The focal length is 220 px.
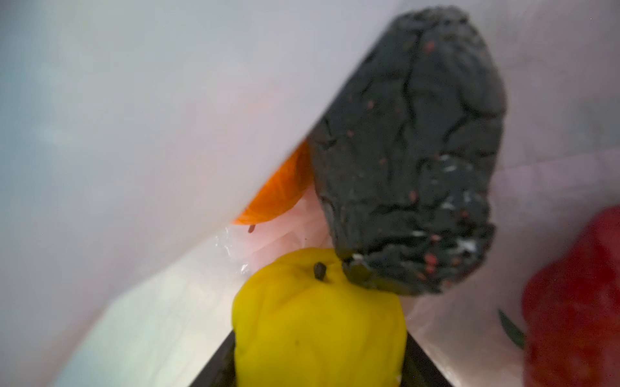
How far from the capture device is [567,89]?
7.2 cm

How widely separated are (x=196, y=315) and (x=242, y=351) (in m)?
0.156

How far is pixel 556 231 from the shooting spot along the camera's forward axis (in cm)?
7.6

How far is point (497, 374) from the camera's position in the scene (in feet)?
0.286

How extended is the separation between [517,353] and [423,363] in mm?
50

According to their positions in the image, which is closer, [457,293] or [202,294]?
[457,293]

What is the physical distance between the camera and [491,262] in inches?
3.36

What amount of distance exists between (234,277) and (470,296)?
0.474ft

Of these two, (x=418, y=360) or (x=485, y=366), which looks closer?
(x=418, y=360)

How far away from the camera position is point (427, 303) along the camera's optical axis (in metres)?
0.098

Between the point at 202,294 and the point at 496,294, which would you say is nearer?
the point at 496,294

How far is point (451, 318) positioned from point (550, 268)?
39 millimetres

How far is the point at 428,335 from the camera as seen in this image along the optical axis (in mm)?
99

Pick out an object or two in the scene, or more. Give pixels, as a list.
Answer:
- red strawberry (576, 301)
- yellow fruit (318, 318)

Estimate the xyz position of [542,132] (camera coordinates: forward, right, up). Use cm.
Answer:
(7.6, 8.1, 2.2)

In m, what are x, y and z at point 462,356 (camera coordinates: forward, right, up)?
(0.093, 0.065, -0.063)

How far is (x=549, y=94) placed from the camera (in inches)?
2.94

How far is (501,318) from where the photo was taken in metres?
0.085
